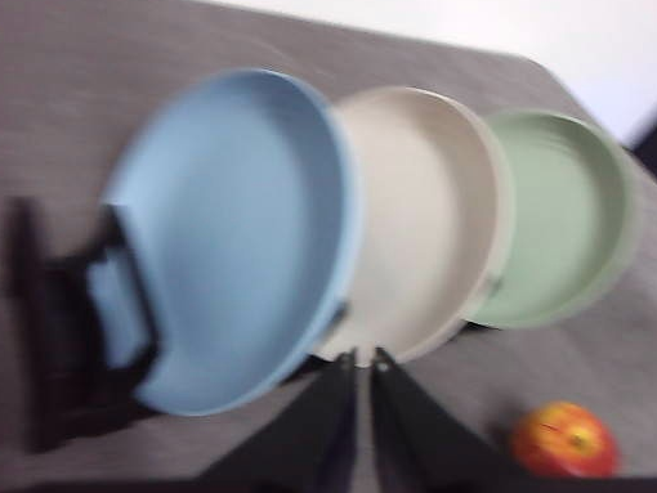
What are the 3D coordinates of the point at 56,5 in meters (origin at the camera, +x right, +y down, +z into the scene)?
(-0.277, -0.246, 0.618)

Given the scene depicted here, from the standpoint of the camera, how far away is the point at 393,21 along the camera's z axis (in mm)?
910

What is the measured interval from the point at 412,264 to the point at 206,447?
176 millimetres

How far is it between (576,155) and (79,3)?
0.528 meters

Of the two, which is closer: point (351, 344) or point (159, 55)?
point (351, 344)

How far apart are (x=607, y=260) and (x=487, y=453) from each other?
404 millimetres

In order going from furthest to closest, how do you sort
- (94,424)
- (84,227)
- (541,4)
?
1. (541,4)
2. (84,227)
3. (94,424)

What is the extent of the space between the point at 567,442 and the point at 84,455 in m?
0.310

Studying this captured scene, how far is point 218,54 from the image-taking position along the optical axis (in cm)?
68.6

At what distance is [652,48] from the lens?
118.7 cm

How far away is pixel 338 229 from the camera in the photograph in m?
0.293

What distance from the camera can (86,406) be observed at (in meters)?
0.336

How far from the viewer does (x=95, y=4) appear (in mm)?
651

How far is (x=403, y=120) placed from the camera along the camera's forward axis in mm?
412

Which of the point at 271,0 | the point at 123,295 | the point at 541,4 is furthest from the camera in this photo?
the point at 541,4

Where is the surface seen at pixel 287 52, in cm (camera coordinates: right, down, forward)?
(-5.1, -24.8, 75.3)

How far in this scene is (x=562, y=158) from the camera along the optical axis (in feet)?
1.625

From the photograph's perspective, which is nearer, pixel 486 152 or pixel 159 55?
pixel 486 152

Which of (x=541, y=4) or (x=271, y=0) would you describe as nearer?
(x=271, y=0)

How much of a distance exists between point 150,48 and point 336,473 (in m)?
0.620

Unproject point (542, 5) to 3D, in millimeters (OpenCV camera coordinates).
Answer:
(371, -417, 998)

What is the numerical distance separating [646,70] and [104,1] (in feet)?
3.609

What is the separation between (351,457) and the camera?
117mm
